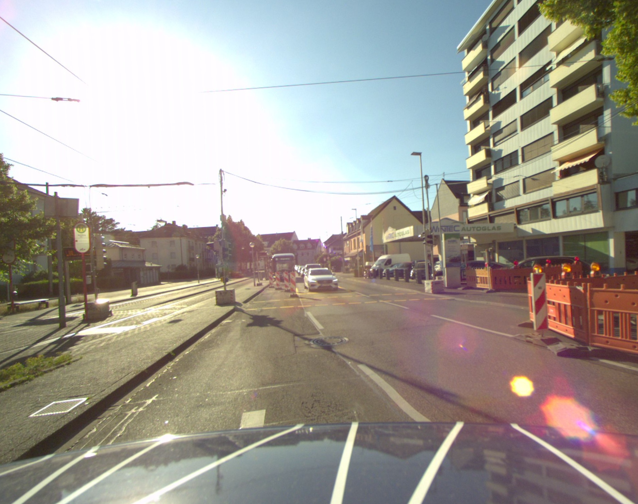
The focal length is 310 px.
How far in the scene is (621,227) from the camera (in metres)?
16.8

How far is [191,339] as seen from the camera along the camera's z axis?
755cm

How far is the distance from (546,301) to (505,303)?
6.33 meters

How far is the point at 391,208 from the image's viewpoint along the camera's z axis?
53.6 metres

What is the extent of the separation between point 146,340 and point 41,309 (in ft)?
48.1

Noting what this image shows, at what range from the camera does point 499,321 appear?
7.82 meters

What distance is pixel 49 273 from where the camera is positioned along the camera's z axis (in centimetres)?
3294

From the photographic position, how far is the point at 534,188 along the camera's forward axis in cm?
2355

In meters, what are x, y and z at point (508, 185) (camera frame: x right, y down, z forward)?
(17.32, -6.00, 26.57)

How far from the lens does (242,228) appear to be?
79651 mm

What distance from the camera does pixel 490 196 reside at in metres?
28.6

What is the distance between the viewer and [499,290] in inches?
525

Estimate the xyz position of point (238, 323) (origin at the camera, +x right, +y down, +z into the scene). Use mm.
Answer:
(-2397, 2231, 9794)

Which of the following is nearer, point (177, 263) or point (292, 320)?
point (292, 320)

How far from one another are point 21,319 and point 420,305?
1750cm

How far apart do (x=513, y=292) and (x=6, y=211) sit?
24.1 meters

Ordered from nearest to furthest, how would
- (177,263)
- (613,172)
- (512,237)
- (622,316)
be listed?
(622,316)
(613,172)
(512,237)
(177,263)

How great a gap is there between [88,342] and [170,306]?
819cm

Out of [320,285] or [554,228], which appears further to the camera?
[554,228]

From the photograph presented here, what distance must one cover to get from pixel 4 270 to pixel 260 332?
15.7 m

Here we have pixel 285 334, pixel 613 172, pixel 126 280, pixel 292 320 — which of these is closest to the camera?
pixel 285 334

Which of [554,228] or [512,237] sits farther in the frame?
[512,237]

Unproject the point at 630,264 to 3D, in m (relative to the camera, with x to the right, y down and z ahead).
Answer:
(20.55, 0.84, 18.05)
